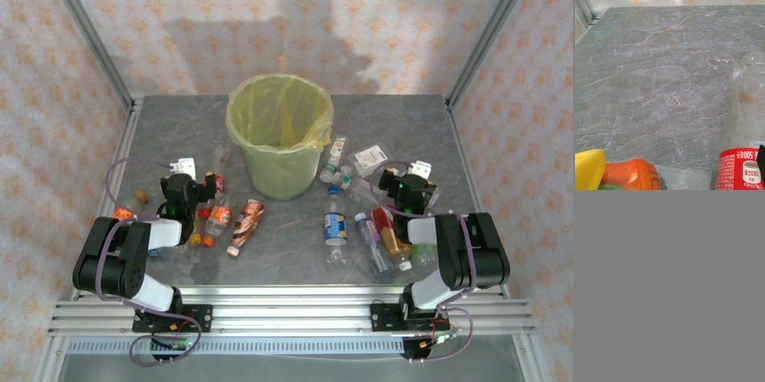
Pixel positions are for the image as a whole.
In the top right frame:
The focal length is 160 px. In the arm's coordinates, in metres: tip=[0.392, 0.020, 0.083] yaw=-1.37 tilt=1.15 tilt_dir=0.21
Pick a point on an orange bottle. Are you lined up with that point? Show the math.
Orange bottle: at (631, 174)
Going straight down, the gripper lands at: (683, 180)
Gap right in the picture ≈ -0.035 m
Gap up in the picture ≈ -0.006 m (measured parallel to the ground, though from here the point appears above the landing spot)
Picture right, in the arm's axes = (cos(yaw), sin(yaw)) = (cos(-1.37), sin(-1.37)) = (0.199, -0.980)
Picture up, in the arm's axes = (-sin(yaw), cos(yaw)) = (0.980, 0.199)
Move = gap right × picture right + gap up × picture up = -0.035 × (0.199, -0.980) + (-0.006) × (0.980, 0.199) = (-0.013, 0.033) m
Goal = tip + move = (0.392, 0.020) + (-0.013, 0.033) = (0.379, 0.053) m
Length of the move = √((-0.013)² + 0.033²) = 0.035 m
Lined up (within 0.02 m)? 0.035 ≥ 0.02, so no
